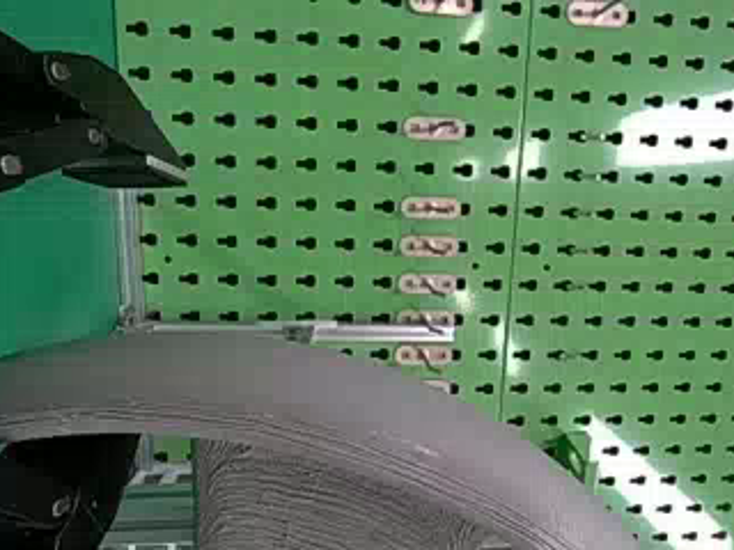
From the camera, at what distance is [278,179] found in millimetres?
635

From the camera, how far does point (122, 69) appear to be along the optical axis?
1.995 feet

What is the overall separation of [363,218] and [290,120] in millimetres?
153

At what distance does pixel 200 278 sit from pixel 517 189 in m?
0.430

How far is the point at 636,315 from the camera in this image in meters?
0.680

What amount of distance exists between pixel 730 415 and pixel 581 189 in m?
0.421

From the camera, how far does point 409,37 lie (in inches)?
24.11

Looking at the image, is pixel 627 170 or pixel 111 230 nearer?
pixel 111 230

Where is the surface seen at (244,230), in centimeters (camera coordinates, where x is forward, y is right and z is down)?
(64.4, -15.7, -5.7)

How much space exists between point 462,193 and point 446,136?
76mm

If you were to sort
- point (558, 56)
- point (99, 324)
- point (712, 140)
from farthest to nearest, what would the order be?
point (712, 140), point (558, 56), point (99, 324)

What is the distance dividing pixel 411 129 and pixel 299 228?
0.191 m

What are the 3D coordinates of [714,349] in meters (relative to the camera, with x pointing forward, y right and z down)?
(0.692, 0.507, 0.109)

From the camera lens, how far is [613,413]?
701 millimetres

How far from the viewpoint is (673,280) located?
674mm

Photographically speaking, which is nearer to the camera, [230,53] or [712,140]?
[230,53]

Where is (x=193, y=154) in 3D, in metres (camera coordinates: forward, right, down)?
(0.626, -0.215, -0.150)

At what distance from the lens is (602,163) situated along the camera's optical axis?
25.41 inches

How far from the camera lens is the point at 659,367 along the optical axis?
0.694 m

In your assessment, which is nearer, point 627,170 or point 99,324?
point 99,324

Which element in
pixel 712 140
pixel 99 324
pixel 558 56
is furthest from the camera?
pixel 712 140

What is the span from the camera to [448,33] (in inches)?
24.13

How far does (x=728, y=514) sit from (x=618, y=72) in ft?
2.266
